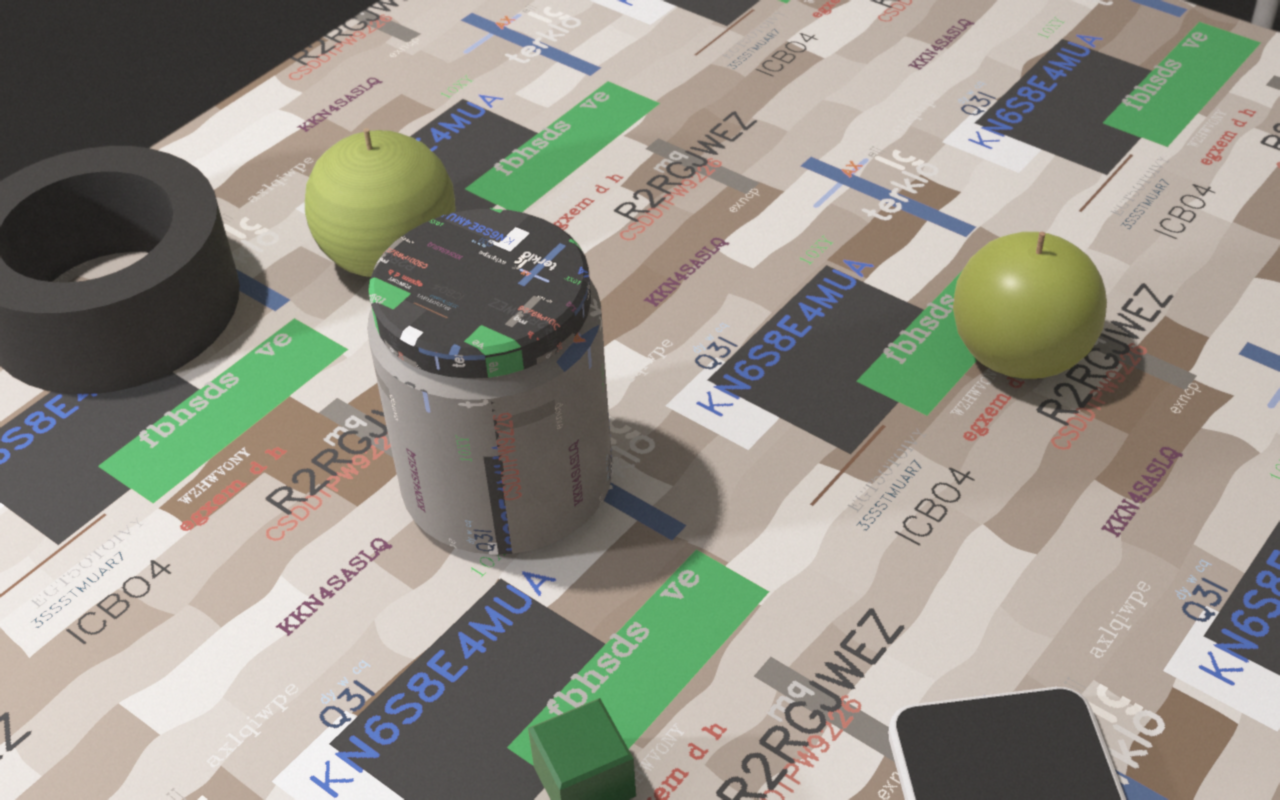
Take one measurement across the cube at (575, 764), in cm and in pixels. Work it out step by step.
Real size ≈ 3.1 cm
Endpoints: (540, 779), (625, 744)
Size in pixels = √((625 − 540)² + (779 − 744)²) = 92 px
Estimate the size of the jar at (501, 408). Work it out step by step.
Real size ≈ 13.2 cm
Endpoints: (462, 211), (530, 550)
Size in pixels = √((530 − 462)² + (550 − 211)²) = 346 px
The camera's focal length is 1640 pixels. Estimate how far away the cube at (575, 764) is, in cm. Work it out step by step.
Depth = focal length × real size ÷ size in pixels = 1640 × 3.1 ÷ 92 = 55.3 cm
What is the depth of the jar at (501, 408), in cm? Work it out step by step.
Depth = focal length × real size ÷ size in pixels = 1640 × 13.2 ÷ 346 = 62.6 cm
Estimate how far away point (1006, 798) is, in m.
0.550
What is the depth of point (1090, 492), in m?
0.654
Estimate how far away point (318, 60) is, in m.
0.887
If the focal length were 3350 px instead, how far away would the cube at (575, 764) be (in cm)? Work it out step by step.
Depth = focal length × real size ÷ size in pixels = 3350 × 3.1 ÷ 92 = 112.9 cm
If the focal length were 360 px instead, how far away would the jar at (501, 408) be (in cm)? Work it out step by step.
Depth = focal length × real size ÷ size in pixels = 360 × 13.2 ÷ 346 = 13.7 cm
